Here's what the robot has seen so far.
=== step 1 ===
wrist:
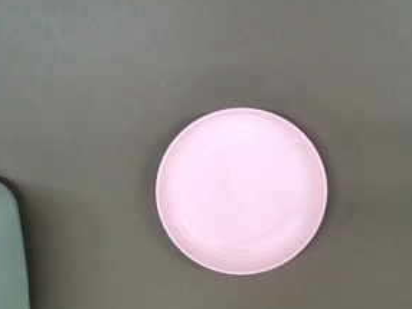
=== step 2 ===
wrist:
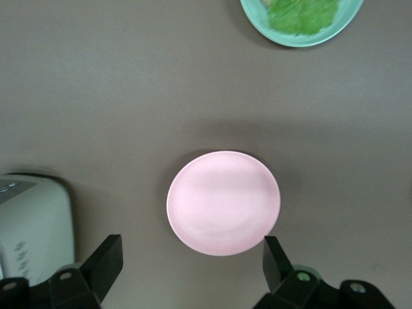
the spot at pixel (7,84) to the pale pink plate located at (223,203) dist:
40.4 cm
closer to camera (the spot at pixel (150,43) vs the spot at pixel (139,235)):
the spot at pixel (150,43)
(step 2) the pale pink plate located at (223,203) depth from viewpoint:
45.8 cm
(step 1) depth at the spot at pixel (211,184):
67.0 cm
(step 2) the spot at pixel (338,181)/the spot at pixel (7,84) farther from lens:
the spot at pixel (338,181)
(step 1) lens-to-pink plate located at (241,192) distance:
67.0 cm
